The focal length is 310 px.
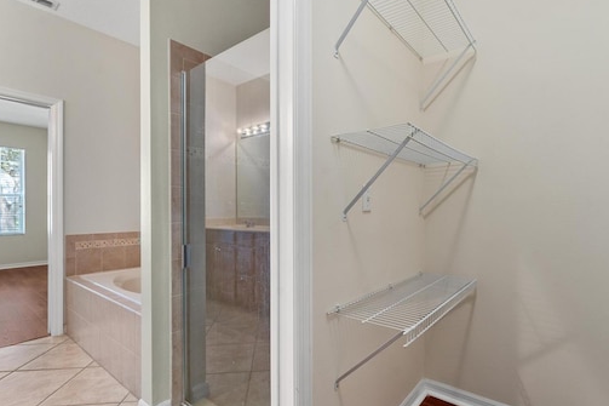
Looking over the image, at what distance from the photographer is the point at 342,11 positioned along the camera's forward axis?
1.19m

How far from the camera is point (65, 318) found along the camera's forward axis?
8.76 ft

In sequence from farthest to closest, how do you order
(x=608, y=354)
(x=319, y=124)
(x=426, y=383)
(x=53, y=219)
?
(x=53, y=219)
(x=426, y=383)
(x=608, y=354)
(x=319, y=124)

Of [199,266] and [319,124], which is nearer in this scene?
[319,124]

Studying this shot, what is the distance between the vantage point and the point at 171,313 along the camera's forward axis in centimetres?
164

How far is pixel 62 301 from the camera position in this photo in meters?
2.67

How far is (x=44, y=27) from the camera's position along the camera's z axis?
2625mm

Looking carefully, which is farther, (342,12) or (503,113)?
(503,113)

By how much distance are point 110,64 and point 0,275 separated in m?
2.67

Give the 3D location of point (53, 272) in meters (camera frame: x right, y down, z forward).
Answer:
(-2.04, 0.56, 2.67)

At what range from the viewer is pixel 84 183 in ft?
9.32

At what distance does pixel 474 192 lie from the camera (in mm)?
1678

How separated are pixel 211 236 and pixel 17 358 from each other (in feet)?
6.07

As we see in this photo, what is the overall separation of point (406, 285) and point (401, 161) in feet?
2.10

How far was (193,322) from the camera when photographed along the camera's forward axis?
1660 millimetres

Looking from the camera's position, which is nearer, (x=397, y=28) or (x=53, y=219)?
(x=397, y=28)

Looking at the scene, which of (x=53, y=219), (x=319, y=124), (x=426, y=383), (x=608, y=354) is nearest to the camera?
(x=319, y=124)

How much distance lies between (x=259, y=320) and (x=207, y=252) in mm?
466

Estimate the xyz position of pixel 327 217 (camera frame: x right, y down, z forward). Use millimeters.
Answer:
(86, 52, 1126)

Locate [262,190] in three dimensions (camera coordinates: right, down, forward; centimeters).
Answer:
(-18, -5, 137)

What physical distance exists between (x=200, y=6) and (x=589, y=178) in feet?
7.11

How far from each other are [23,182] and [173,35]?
288 cm

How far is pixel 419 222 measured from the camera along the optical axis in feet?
5.88
